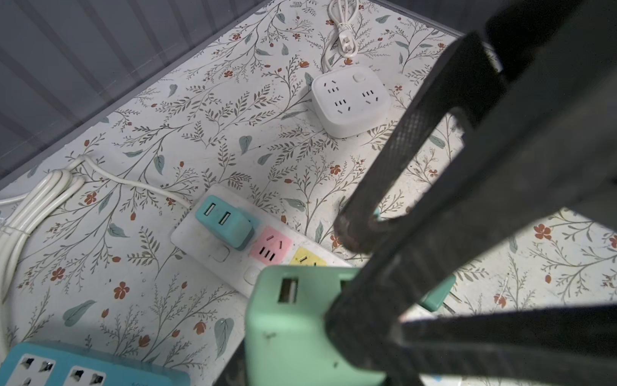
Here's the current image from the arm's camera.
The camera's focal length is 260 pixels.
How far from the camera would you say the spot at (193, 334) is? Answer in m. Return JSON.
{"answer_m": 0.262}
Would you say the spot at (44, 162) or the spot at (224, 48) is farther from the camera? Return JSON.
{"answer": "spot at (224, 48)"}
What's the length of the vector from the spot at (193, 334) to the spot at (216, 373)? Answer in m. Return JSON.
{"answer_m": 0.042}
